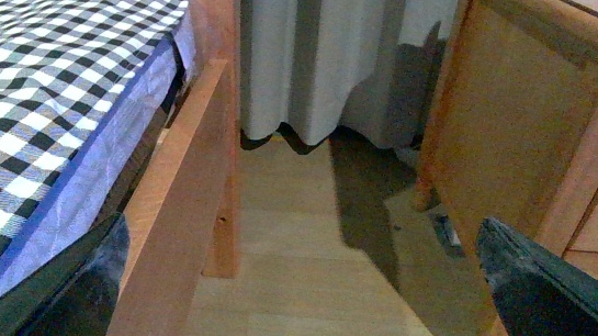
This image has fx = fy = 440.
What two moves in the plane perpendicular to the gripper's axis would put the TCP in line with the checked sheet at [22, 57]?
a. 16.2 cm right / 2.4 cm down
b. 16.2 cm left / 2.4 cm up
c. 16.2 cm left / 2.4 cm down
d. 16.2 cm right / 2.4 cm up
c
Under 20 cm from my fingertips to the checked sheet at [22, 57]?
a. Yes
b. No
b
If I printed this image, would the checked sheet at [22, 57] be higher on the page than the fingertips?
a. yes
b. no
a
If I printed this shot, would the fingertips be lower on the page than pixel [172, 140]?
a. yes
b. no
a
